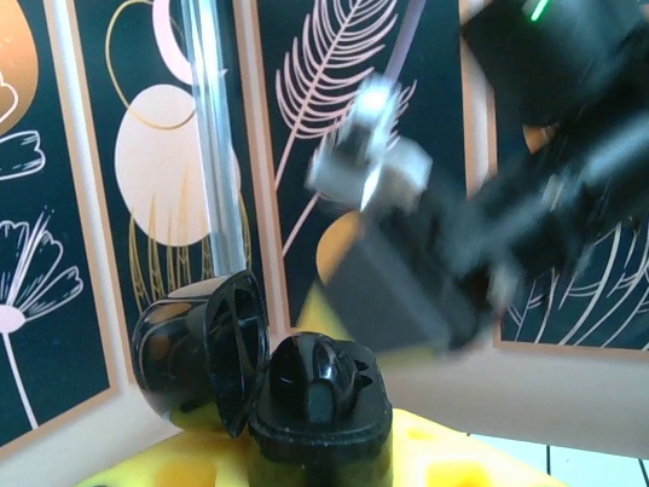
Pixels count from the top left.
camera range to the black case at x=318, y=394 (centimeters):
6.1
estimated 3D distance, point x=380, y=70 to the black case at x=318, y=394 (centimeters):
70.1
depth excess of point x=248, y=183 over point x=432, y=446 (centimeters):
75.0
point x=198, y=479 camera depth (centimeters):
6.7
